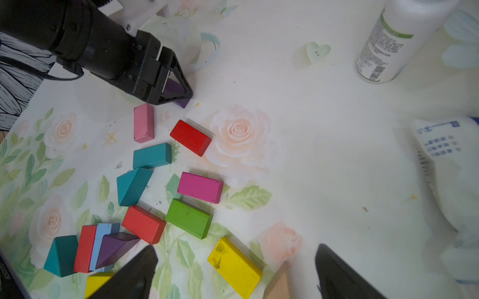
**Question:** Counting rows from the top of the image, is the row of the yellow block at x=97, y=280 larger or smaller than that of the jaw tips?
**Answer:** Larger

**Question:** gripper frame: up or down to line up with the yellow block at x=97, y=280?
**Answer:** Down

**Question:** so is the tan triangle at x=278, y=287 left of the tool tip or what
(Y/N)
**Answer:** N

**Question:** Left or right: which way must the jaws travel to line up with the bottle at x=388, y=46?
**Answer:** Right

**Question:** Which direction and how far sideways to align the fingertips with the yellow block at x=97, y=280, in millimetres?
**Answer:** Left 193 mm

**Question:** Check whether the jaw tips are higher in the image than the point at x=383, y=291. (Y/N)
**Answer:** Y

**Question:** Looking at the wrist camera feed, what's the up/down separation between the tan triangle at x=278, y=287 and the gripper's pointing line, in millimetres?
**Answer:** Down 93 mm

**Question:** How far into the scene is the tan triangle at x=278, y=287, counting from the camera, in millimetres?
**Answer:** 164 mm

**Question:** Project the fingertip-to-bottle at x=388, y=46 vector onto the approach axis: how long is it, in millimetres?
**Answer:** 135 mm

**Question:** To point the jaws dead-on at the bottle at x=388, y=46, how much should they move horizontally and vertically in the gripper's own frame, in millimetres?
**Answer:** Right 153 mm and up 105 mm

